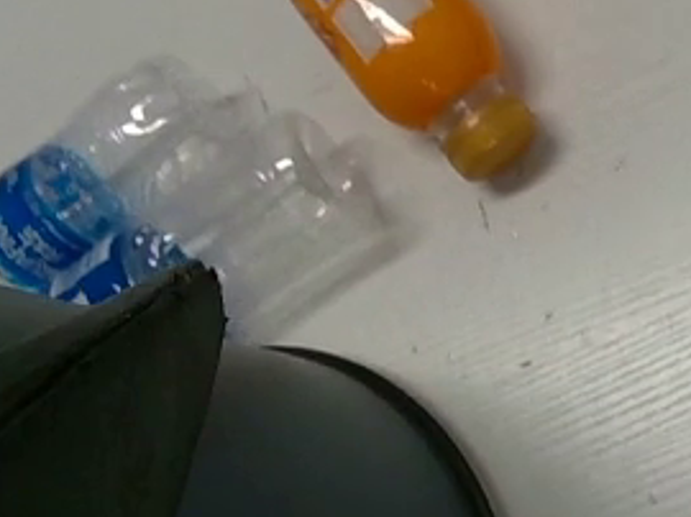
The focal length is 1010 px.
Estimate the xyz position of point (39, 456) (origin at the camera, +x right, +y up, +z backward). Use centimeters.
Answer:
(-2.7, -1.8, -9.8)

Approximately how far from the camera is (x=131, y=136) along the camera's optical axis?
474mm

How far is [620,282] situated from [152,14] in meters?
0.306

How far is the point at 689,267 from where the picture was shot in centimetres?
38.9

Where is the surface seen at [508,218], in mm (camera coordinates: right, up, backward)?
(71, 17, -433)

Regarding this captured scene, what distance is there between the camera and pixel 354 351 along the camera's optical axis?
0.455 meters

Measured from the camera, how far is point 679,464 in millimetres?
374

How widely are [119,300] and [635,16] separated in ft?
1.155

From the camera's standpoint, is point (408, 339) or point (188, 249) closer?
point (408, 339)

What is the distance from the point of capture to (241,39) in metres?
0.529

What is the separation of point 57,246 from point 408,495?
224 millimetres

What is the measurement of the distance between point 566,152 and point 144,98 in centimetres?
19.0

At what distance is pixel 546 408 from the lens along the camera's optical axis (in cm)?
40.5

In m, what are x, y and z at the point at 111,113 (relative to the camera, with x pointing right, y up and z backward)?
(-0.103, 0.066, -0.470)

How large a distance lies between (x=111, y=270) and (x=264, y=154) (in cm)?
8.5

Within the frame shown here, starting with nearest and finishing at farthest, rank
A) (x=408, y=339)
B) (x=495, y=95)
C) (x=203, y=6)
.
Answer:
(x=495, y=95)
(x=408, y=339)
(x=203, y=6)

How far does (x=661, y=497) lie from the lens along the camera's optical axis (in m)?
0.375

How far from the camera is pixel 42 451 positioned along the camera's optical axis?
0.098m

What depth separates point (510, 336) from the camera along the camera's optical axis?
42.0cm

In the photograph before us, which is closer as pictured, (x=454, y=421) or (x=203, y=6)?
(x=454, y=421)

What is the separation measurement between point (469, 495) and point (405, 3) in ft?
0.652

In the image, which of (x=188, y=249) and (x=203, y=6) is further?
(x=203, y=6)

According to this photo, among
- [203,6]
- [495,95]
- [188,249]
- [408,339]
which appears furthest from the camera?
[203,6]
